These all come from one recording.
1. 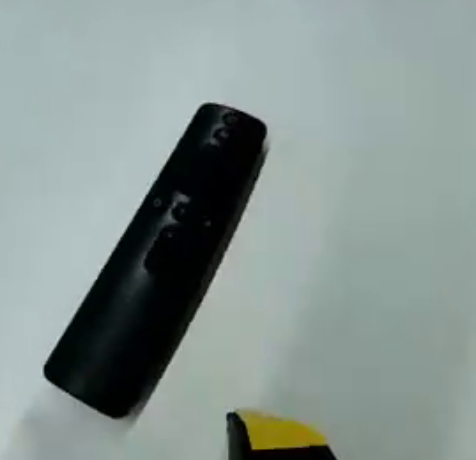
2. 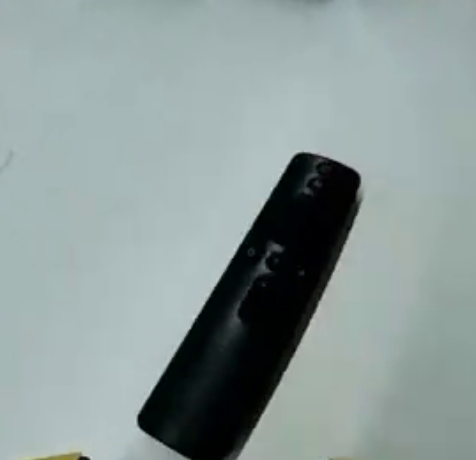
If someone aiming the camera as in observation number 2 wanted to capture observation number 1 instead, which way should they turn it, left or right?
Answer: right
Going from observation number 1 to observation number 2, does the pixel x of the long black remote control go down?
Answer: no
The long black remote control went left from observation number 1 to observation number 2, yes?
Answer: no
